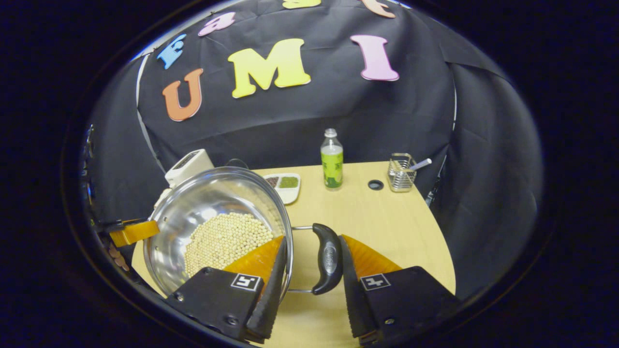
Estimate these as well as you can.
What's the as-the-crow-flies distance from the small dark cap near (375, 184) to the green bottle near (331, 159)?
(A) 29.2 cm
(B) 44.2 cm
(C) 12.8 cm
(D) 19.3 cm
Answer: (D) 19.3 cm
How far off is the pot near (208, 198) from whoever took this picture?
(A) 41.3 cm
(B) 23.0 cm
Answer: (B) 23.0 cm
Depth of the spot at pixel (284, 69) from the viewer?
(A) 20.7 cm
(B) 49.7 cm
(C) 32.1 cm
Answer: (B) 49.7 cm
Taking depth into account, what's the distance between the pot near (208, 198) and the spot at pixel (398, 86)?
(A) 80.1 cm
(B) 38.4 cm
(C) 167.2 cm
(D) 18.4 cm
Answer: (A) 80.1 cm
